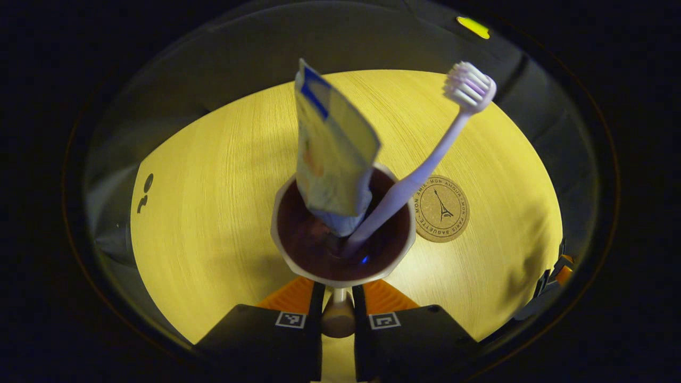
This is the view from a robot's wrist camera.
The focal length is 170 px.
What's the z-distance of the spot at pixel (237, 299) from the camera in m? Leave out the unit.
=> 0.140
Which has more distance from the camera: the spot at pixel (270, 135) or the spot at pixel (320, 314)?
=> spot at pixel (270, 135)
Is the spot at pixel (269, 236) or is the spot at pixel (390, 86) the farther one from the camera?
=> spot at pixel (390, 86)
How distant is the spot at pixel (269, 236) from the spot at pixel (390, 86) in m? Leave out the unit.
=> 0.366
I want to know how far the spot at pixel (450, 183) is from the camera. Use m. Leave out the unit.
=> 0.188
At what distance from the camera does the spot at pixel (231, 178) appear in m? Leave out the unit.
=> 0.199
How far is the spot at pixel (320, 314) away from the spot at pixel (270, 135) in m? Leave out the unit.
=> 0.250
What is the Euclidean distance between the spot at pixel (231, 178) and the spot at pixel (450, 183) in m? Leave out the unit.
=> 0.294
